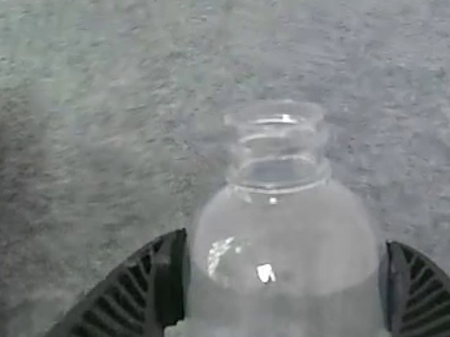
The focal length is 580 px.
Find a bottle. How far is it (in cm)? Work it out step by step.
Position in the image: (285, 277)
Edges: (186, 273), (383, 273)
Apparent size = 383 − 186 = 197 px
Real size ≈ 4.1 cm
Distance from the camera = focal length × real size / apparent size = 580 × 4.1 / 197 = 12.1 cm
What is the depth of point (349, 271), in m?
0.120
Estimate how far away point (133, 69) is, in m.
0.376
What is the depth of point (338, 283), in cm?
11.9
